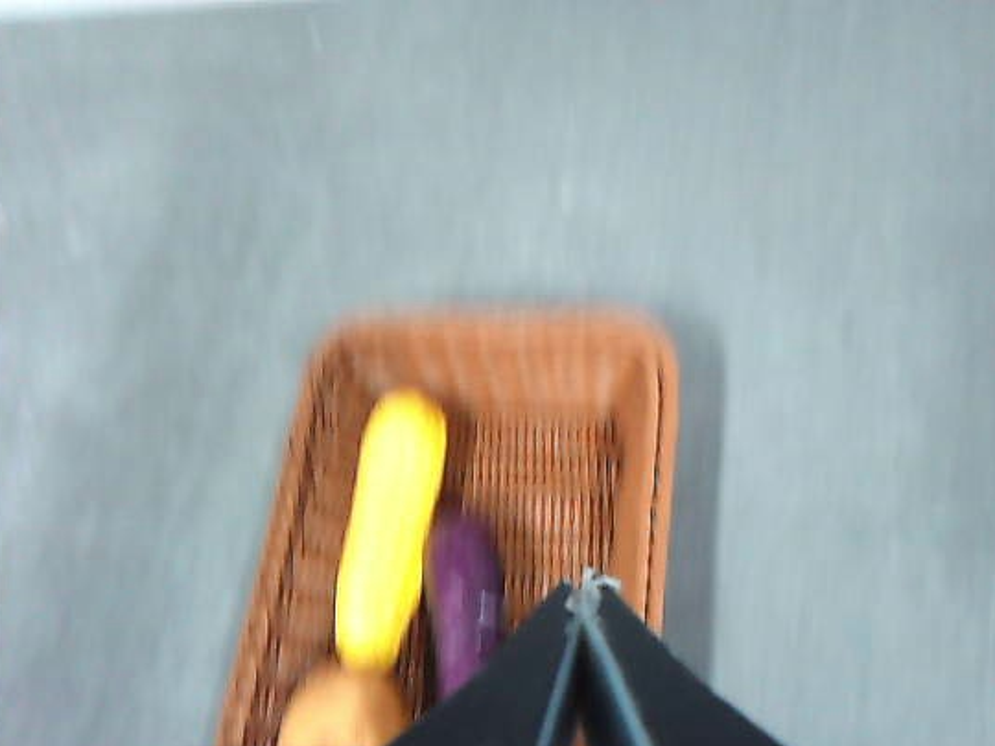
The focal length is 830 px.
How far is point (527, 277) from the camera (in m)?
0.509
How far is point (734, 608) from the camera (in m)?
0.422
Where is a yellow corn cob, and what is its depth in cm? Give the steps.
Pixel: (402, 450)
Endpoints: (364, 667), (413, 391)
Span in the image = √((413 − 364)² + (667 − 391)²) = 280 px
Real span ≈ 13.8 cm
Distance from the camera = focal length × real span ÷ span in the image = 830 × 13.8 ÷ 280 = 40.9 cm
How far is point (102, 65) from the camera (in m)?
0.635
